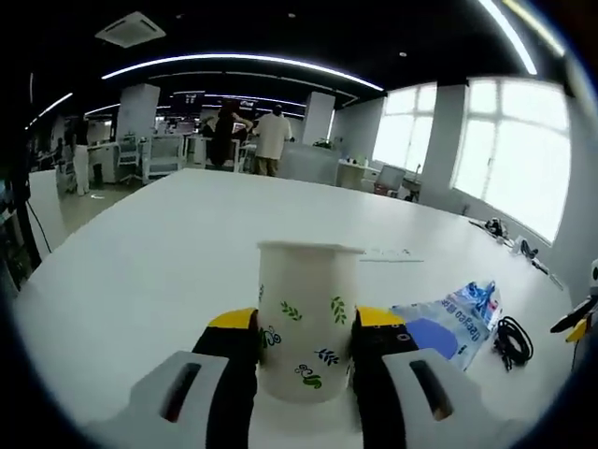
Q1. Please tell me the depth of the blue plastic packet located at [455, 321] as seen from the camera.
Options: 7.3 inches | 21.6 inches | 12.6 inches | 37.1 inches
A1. 7.3 inches

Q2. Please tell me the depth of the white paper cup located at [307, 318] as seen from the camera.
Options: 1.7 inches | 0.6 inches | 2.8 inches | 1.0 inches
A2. 2.8 inches

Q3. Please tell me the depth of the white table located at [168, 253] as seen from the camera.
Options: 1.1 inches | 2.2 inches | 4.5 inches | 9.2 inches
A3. 9.2 inches

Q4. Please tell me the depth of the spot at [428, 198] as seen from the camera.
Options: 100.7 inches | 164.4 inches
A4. 100.7 inches

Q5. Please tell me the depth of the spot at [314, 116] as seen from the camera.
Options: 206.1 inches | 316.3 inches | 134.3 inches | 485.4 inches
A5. 206.1 inches

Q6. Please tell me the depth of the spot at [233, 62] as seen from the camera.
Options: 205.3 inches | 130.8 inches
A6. 130.8 inches

